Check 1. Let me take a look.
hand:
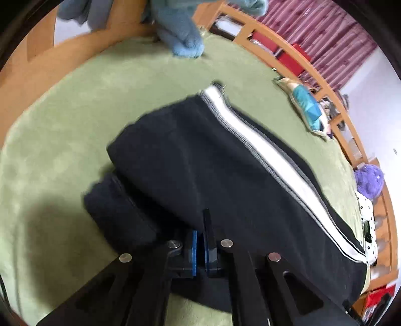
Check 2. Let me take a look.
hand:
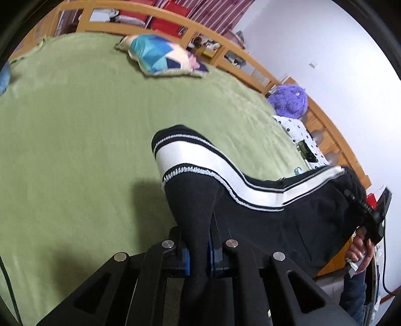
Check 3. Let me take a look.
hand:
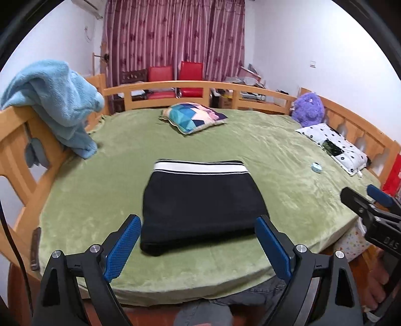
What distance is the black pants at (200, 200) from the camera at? Approximately 15.8 inches.
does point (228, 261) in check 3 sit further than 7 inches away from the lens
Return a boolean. True
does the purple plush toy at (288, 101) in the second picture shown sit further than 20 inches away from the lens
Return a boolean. True
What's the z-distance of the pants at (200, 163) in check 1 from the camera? Approximately 6.3 inches.
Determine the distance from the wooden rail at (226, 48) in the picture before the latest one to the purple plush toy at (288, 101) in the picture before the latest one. Approximately 29.0 inches.
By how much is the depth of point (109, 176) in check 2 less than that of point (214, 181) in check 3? 10.1 inches.
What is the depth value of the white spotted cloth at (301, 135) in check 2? Approximately 39.7 inches.
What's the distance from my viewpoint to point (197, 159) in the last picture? Approximately 25.6 inches.
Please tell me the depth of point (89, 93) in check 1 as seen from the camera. Approximately 5.7 inches.
